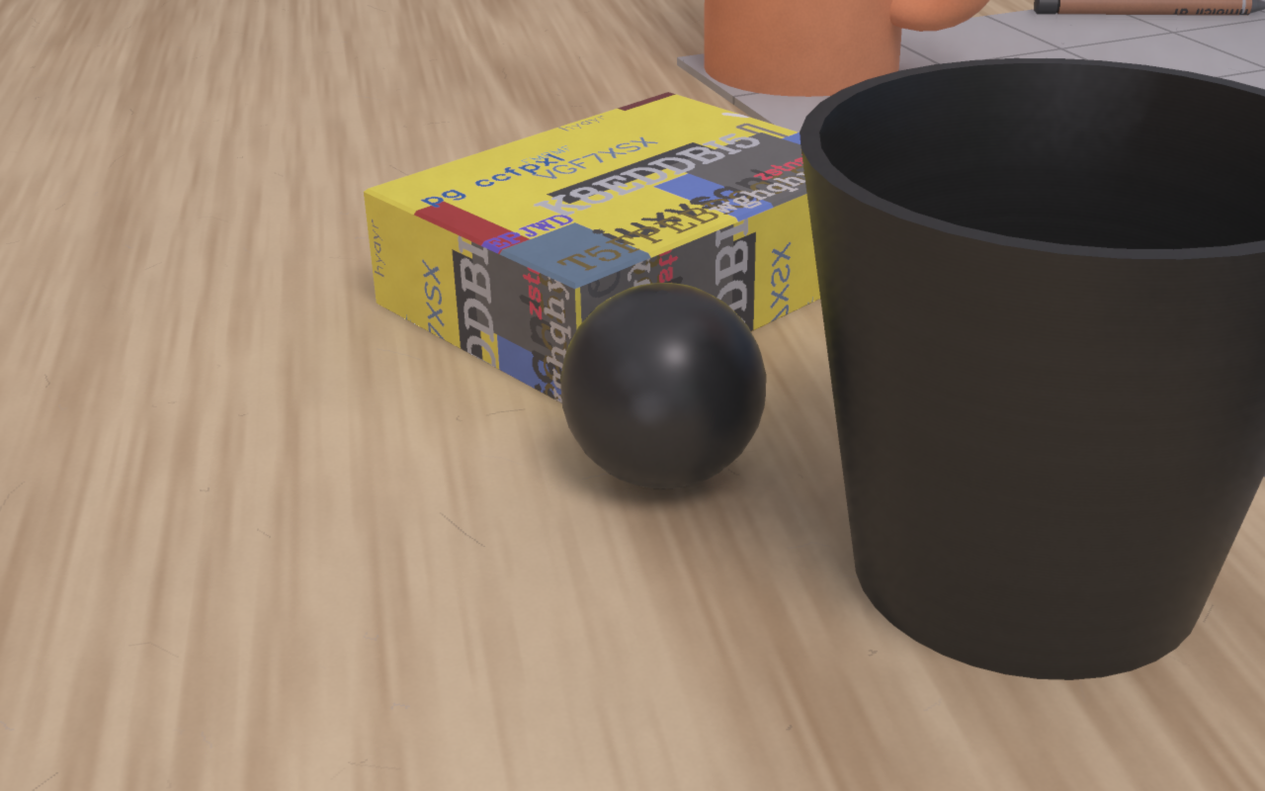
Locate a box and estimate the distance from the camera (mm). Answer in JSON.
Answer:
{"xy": [594, 229], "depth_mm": 312}

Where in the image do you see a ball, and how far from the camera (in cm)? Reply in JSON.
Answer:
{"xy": [663, 386], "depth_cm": 25.5}

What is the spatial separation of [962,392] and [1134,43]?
361 millimetres

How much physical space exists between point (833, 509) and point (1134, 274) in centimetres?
10.0

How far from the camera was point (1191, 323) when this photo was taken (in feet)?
0.613

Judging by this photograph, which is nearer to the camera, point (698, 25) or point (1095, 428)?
point (1095, 428)

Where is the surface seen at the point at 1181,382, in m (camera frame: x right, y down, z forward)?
(0.072, -0.002, 0.193)

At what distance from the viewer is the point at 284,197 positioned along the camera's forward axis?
1.352 ft

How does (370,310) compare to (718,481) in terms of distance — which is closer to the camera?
(718,481)

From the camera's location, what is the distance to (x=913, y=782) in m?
0.211

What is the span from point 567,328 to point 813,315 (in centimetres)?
7.2

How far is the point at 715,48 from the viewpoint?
484 mm

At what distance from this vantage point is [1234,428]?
202 mm

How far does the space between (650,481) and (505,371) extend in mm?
64

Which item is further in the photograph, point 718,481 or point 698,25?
point 698,25

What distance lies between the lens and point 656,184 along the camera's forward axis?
0.334m

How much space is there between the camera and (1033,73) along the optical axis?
0.824 feet

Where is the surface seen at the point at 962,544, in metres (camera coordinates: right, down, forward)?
(0.049, 0.022, 0.219)

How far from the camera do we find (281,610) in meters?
0.249
